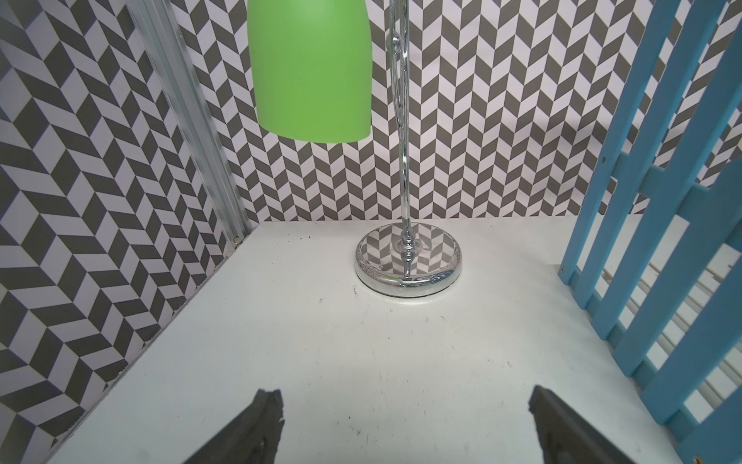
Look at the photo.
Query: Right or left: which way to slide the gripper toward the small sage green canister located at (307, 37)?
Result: left
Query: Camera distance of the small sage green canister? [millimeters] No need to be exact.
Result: 145 mm
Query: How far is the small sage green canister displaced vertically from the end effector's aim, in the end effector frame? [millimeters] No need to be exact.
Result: up 121 mm
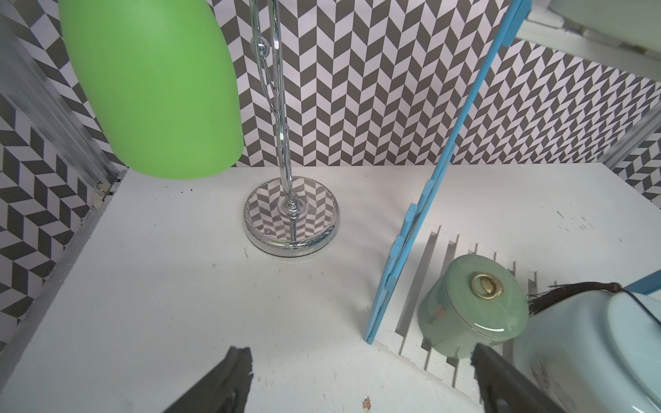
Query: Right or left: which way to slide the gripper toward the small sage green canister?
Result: right
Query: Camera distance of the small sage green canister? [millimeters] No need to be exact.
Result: 219 mm
